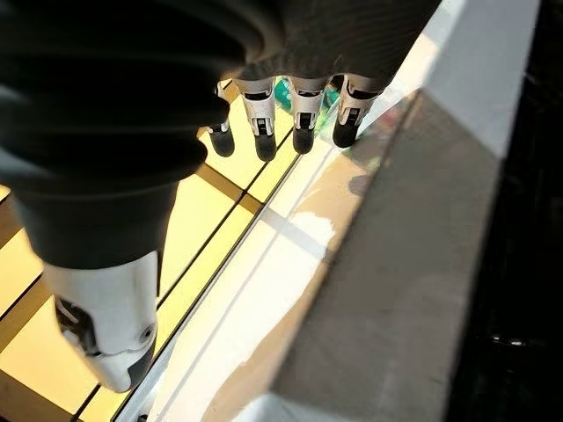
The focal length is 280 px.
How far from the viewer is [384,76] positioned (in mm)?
92

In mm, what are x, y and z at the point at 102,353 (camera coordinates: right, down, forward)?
(-43, 33, 73)

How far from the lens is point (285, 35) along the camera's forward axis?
0.07 m

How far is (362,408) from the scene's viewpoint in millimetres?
64

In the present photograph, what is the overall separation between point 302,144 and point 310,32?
10.3 cm

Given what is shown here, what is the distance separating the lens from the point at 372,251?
7.9 centimetres

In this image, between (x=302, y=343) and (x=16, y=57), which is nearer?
(x=16, y=57)

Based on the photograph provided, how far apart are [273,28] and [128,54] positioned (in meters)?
0.04

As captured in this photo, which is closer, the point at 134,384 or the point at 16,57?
the point at 16,57

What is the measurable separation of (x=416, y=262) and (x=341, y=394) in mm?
41

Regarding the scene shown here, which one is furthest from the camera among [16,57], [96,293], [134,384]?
[134,384]

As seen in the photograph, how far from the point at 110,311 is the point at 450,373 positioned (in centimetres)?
8.9

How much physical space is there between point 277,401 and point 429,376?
0.04m

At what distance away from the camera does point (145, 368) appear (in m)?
0.09

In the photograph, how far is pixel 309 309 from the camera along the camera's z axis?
0.244 ft

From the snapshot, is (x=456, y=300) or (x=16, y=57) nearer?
(x=16, y=57)

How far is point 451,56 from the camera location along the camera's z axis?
0.10 m

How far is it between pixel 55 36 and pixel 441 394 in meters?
0.11

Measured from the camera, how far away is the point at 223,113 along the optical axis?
63mm

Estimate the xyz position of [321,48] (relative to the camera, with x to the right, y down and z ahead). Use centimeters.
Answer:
(1.5, -4.9, 7.8)

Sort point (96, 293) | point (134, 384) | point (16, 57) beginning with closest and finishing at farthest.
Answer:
point (16, 57)
point (96, 293)
point (134, 384)

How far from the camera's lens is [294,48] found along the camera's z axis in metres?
0.08

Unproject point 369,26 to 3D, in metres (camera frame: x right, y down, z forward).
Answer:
(0.026, -0.051, 0.071)
